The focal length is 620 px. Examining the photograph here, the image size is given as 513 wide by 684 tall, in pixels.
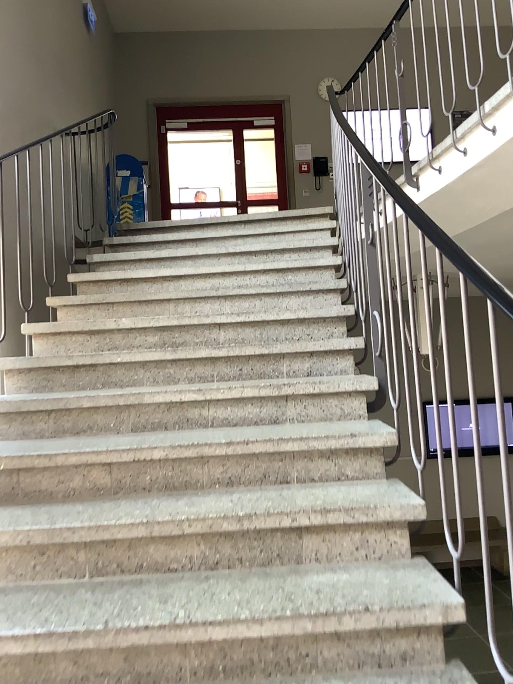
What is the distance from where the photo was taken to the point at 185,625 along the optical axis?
1.44 meters

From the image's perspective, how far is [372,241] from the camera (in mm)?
2521

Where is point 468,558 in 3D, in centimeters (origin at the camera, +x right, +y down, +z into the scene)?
(52, 53, 154)

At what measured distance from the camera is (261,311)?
3.10 m

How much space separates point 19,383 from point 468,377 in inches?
79.2

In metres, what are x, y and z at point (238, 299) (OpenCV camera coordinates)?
(-0.10, -0.22, 3.24)

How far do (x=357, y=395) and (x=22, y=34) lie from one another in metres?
3.42

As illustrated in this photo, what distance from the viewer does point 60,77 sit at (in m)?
4.84

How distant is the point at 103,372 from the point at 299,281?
1226mm

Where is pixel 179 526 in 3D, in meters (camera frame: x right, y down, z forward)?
(-0.22, 0.53, 1.80)

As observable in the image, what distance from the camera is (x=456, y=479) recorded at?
1612 millimetres

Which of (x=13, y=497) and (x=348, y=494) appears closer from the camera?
(x=348, y=494)

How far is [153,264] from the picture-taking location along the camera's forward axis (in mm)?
3803

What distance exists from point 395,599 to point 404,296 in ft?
2.89

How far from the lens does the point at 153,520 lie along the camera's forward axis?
182 centimetres

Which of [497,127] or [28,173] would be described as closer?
[497,127]

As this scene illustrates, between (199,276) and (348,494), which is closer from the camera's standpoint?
(348,494)

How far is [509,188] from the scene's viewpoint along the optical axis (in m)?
3.09

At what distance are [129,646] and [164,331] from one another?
1.70m

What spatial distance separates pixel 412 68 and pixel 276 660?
314 cm

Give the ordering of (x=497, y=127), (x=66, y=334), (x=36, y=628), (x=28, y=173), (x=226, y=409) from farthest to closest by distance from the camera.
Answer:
(x=28, y=173) → (x=66, y=334) → (x=497, y=127) → (x=226, y=409) → (x=36, y=628)

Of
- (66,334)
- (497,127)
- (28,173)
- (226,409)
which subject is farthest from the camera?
(28,173)

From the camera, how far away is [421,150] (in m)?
3.48
